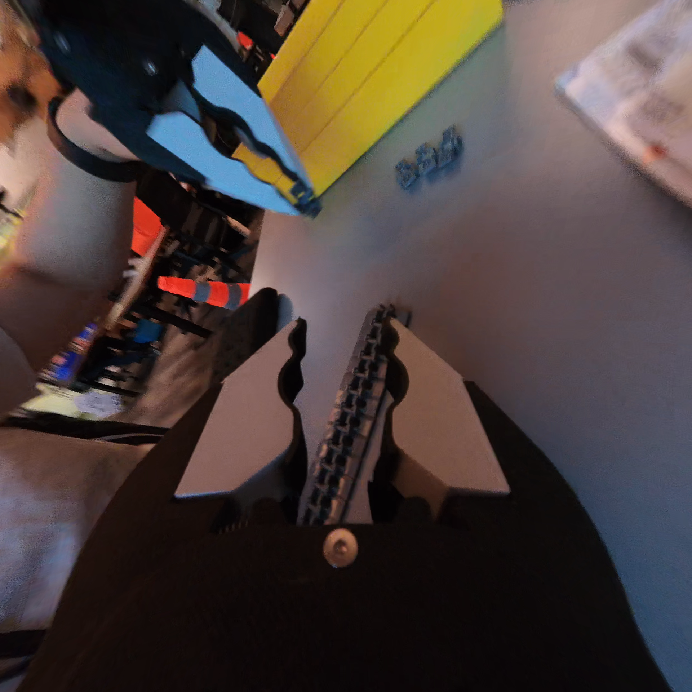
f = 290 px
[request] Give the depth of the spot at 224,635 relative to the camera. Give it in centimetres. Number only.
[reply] 4.1
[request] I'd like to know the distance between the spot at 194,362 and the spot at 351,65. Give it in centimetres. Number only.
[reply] 277.5
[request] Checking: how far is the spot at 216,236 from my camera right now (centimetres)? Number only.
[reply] 232.9
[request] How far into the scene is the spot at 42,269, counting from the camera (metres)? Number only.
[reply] 0.313
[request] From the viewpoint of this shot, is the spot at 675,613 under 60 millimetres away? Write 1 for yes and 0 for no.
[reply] 0
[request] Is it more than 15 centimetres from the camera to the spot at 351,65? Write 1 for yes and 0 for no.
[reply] 1
